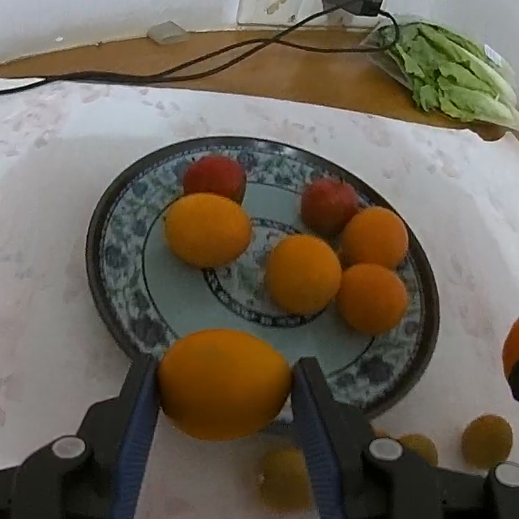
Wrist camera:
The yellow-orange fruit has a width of 3.5 cm.
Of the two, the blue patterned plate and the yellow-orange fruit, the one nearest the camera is the yellow-orange fruit.
